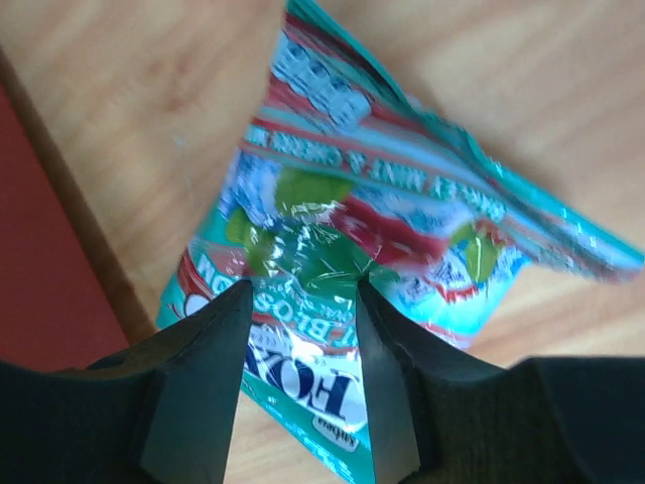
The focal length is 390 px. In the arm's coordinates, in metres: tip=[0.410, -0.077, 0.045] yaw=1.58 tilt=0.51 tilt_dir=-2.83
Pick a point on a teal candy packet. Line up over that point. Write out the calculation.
Teal candy packet: pixel (402, 212)
Where the gripper would land: (302, 290)
Offset right in the image ≈ 0.034 m
Offset up in the image ≈ 0.035 m
Image right, in the arm's axes = (cos(yaw), sin(yaw)) = (cos(1.58), sin(1.58)) = (-0.009, 1.000)
Image up, in the arm's axes = (-sin(yaw), cos(yaw)) = (-1.000, -0.009)
Move = offset right × image right + offset up × image up = 0.034 × (-0.009, 1.000) + 0.035 × (-1.000, -0.009) = (-0.035, 0.034) m
New position = tip + move = (0.410, -0.077) + (-0.035, 0.034) = (0.375, -0.043) m
Distance to move = √((-0.035)² + 0.034²) = 0.049 m
Lined up to begin with (within 0.02 m)? 0.049 ≥ 0.02, so no
